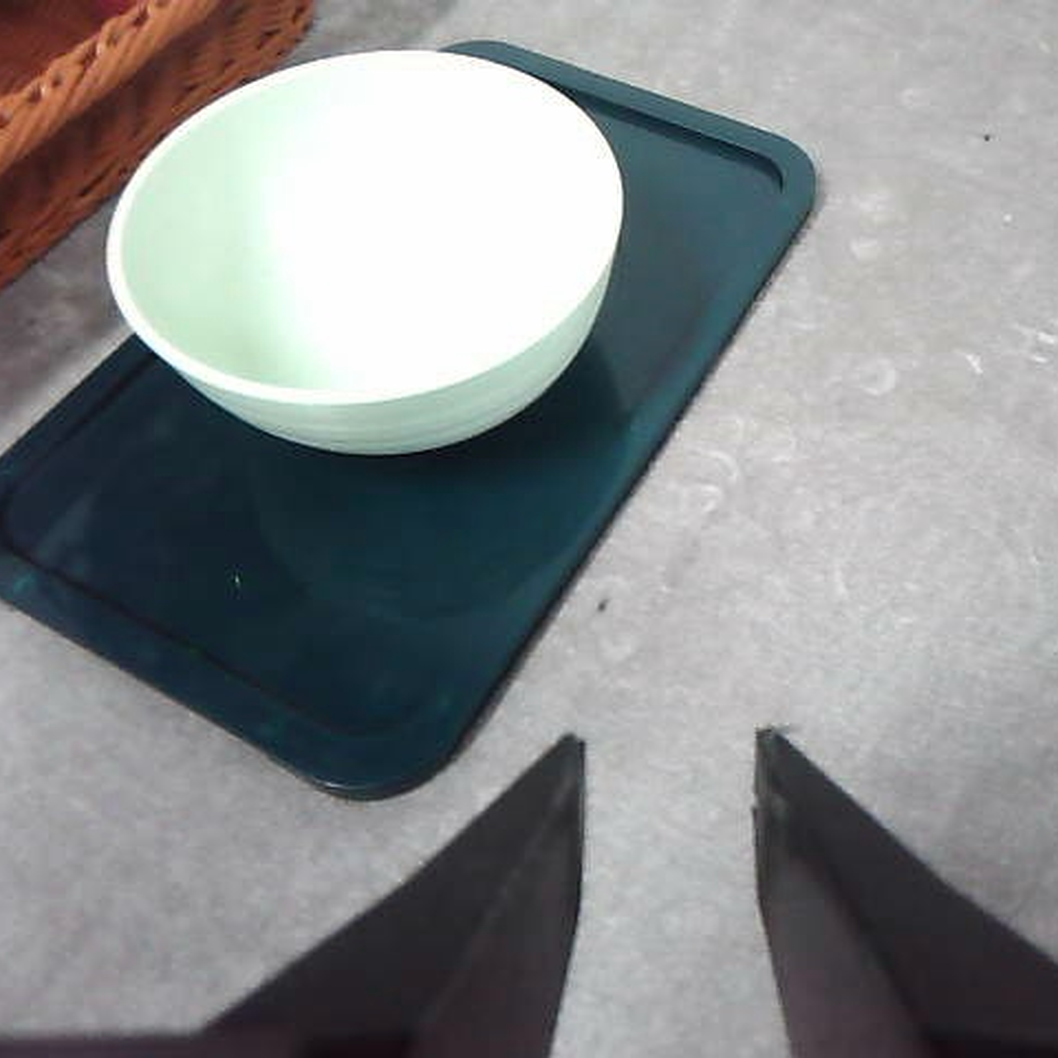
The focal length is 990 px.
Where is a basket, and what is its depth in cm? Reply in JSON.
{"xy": [47, 137], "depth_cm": 29.1}
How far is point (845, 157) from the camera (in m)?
0.369
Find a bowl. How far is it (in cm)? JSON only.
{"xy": [366, 243], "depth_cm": 31.5}
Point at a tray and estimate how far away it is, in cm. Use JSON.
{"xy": [336, 607], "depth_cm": 27.0}
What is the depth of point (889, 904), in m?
0.083
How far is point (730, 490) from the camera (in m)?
0.295
